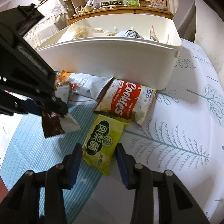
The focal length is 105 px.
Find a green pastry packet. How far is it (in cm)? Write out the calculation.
Position in the image: (103, 139)
Edge pixels: (93, 167), (110, 117)
Apparent span = sqrt((110 - 93)^2 + (167 - 117)^2) = 53 px
Physical span ≈ 6.5 cm
Depth = focal length * physical span / apparent span = 105 * 6.5 / 53 = 12.9 cm
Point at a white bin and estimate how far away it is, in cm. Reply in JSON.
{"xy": [115, 58], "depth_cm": 12.9}
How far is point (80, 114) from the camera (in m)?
0.169
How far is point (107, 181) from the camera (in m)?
0.115
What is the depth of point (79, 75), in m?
0.187
